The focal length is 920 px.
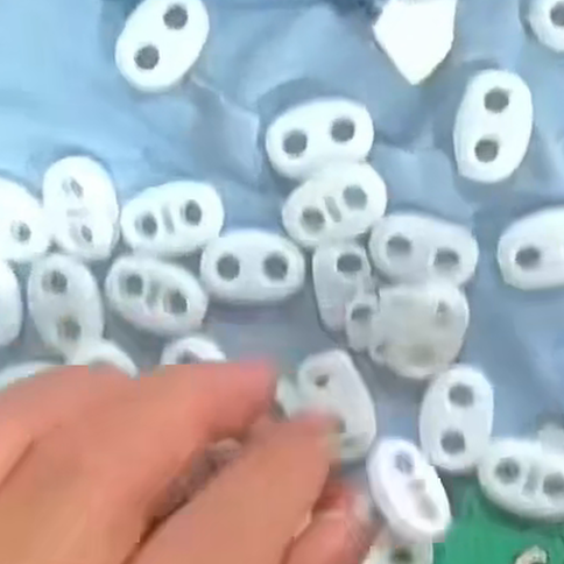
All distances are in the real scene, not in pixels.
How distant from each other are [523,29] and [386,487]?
0.097m

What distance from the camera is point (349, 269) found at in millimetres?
191

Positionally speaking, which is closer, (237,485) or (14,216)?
(237,485)

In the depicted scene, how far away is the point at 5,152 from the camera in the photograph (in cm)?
20.4

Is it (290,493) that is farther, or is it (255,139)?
(255,139)

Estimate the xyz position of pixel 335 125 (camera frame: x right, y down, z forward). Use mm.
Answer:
(11, -32, 189)

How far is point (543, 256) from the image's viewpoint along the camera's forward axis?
182 mm

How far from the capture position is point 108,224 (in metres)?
0.198

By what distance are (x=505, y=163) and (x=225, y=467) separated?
3.19 inches

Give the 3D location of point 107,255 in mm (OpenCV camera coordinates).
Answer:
(-37, -6, 201)

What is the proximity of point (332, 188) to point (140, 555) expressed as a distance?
0.079 metres

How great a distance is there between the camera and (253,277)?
0.638 feet

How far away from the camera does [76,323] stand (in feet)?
0.664

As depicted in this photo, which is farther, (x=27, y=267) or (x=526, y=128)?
(x=27, y=267)

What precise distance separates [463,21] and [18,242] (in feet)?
0.344

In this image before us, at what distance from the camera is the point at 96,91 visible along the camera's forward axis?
0.198 m

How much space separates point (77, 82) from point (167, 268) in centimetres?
4.4

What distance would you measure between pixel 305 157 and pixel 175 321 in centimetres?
4.4

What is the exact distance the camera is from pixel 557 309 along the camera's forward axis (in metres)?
0.187

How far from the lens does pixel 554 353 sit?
189 millimetres

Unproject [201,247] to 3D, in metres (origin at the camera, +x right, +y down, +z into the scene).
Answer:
(-0.017, -0.007, 0.196)
